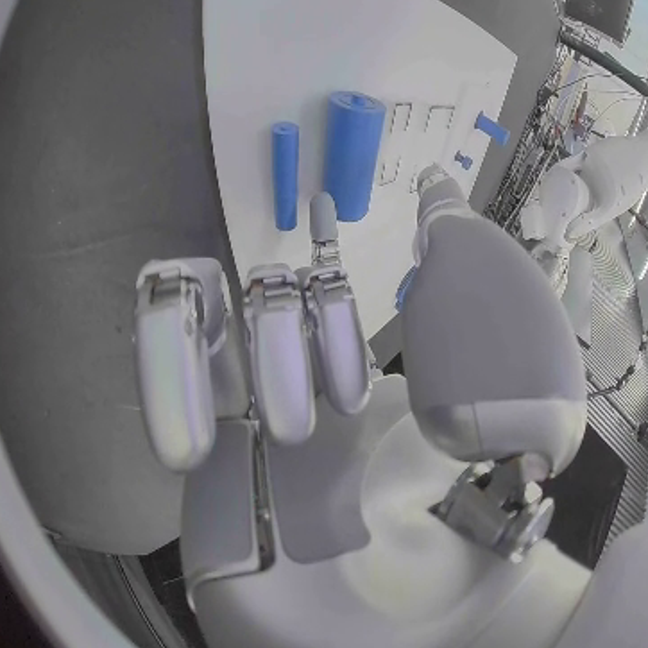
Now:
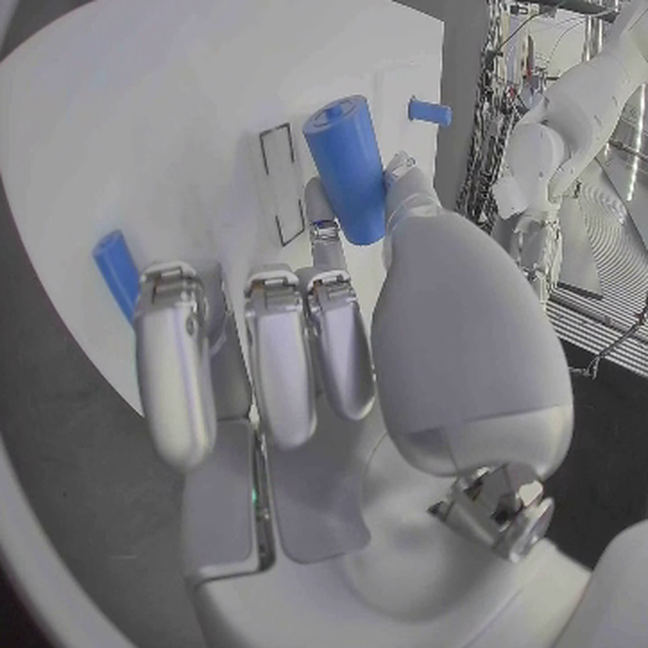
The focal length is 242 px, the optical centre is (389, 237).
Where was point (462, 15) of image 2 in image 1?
[532, 52]
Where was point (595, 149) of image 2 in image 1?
[614, 212]
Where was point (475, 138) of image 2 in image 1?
[514, 162]
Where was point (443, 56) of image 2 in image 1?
[509, 84]
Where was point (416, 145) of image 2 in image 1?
[472, 150]
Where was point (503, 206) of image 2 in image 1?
[526, 228]
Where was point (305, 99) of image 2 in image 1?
[417, 88]
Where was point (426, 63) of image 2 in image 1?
[496, 87]
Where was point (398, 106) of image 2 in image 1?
[470, 115]
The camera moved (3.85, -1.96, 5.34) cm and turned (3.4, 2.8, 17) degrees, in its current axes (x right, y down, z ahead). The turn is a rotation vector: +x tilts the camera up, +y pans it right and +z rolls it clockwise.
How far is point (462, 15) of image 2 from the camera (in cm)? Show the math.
In image 1: (532, 52)
Lens distortion: too large to triangulate
Depth by eye ≈ 32.9 cm
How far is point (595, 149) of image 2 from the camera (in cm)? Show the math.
In image 1: (614, 212)
Lens distortion: too large to triangulate
Depth by eye ≈ 26.3 cm
